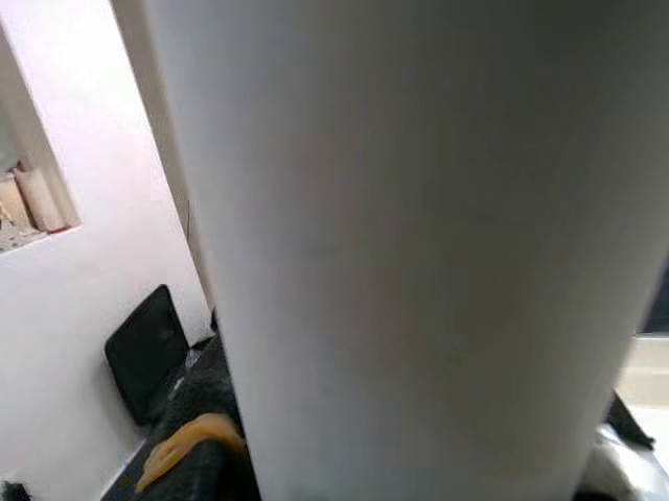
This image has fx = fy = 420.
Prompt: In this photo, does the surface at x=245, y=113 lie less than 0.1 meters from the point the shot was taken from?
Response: Yes

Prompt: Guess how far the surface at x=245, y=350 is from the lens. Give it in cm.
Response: 6.0 centimeters

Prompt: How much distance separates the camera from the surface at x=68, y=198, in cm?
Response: 108.3 centimeters

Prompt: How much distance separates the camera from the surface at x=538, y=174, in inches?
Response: 1.8 inches

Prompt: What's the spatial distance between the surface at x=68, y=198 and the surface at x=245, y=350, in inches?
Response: 48.6 inches

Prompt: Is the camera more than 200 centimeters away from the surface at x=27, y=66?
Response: No

